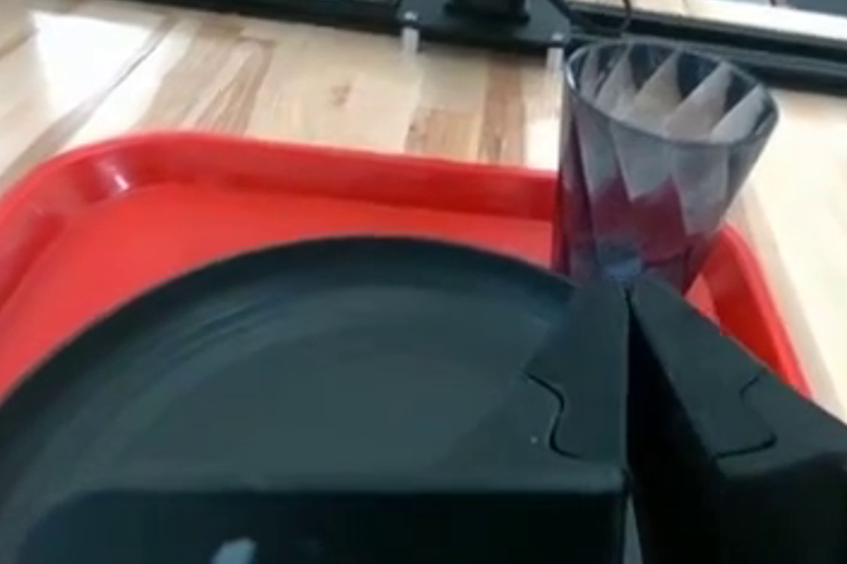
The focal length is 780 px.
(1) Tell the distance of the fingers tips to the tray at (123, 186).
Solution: 14 inches
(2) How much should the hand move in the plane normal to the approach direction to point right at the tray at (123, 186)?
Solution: left 9 inches and down 3 inches
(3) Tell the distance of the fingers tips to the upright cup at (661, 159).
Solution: 8 inches
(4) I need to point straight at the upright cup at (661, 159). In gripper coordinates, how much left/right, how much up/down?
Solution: right 2 inches and down 2 inches
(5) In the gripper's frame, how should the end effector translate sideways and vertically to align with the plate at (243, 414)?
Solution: left 5 inches and down 5 inches
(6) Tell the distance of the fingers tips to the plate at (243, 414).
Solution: 9 inches
